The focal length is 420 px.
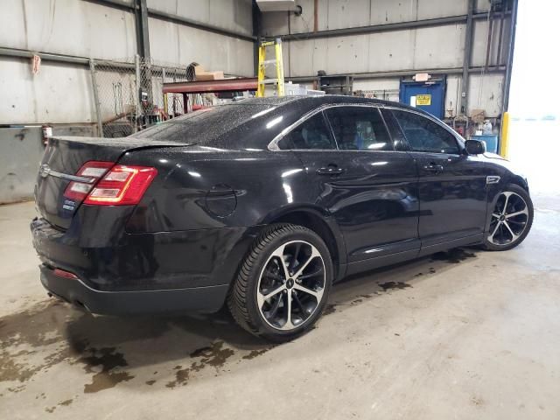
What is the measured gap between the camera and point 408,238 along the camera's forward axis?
2869 mm

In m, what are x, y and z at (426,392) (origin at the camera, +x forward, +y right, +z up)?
(1.86, 0.64, -0.80)

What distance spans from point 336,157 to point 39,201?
5.29ft

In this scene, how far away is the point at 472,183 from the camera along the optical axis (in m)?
3.28

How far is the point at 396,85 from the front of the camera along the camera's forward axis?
11562mm

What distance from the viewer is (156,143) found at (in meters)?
1.99

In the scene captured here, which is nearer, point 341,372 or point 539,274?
point 341,372

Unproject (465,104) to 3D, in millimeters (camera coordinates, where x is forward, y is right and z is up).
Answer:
(10766, 4726, 2680)

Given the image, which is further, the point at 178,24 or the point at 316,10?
the point at 316,10

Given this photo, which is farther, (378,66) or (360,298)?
(378,66)

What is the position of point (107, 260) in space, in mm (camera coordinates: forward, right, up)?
(1777, -725, -211)

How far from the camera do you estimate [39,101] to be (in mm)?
7488

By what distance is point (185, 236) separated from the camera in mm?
1886

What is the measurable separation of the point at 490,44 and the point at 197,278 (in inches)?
426

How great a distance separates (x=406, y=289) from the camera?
302 cm

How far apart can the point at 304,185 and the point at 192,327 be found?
1067mm

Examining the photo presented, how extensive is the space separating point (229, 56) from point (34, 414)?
1158 centimetres

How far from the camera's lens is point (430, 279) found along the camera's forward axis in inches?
126

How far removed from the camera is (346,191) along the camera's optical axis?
2.45 m

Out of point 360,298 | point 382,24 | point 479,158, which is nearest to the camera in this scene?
point 360,298

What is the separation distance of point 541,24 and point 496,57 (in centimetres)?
159

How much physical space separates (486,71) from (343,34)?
12.9 ft

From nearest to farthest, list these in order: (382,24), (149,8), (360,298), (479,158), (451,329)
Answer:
1. (451,329)
2. (360,298)
3. (479,158)
4. (149,8)
5. (382,24)
